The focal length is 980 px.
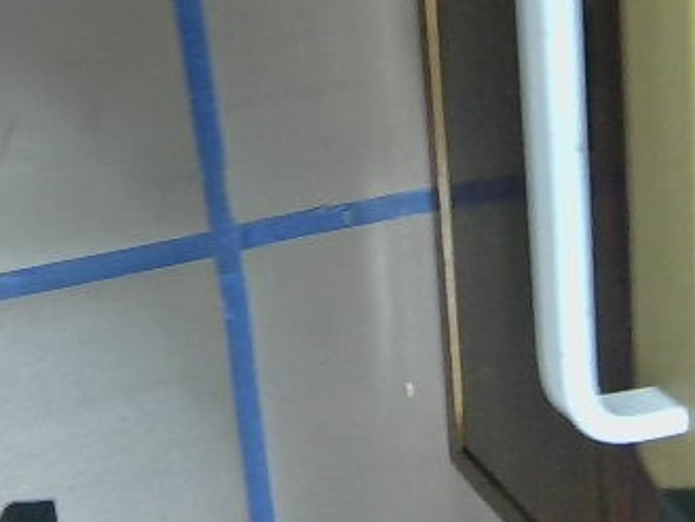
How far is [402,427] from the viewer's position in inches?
16.31

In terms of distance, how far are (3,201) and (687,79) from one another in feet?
0.76

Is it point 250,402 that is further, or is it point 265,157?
point 250,402

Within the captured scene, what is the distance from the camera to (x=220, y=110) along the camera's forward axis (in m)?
0.35

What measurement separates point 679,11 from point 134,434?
25.4 centimetres

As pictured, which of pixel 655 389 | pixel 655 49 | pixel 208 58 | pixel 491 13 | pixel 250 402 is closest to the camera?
pixel 655 49

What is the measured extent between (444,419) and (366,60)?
154 mm

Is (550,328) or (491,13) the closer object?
(550,328)

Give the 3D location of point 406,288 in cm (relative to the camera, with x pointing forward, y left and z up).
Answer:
(39.7, -2.3, -1.1)

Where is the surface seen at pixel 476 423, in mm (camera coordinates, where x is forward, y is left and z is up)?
(396, -50, -63)

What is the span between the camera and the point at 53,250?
1.141 ft

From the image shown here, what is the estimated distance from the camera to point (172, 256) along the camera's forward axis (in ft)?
1.19

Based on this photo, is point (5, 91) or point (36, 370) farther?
point (36, 370)

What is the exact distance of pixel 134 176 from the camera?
0.35 meters

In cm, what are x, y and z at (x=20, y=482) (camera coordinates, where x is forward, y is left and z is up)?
(36.7, 12.2, -8.3)

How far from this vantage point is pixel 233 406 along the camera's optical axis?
387mm

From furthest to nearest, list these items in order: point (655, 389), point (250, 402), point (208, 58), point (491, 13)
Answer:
point (250, 402) > point (208, 58) > point (491, 13) > point (655, 389)

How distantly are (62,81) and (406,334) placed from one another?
0.555 feet

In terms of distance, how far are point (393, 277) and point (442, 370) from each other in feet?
0.15

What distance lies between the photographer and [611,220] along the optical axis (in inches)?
9.73

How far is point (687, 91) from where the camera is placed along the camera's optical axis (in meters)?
0.22

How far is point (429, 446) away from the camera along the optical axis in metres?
0.42

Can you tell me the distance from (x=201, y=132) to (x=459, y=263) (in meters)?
0.11
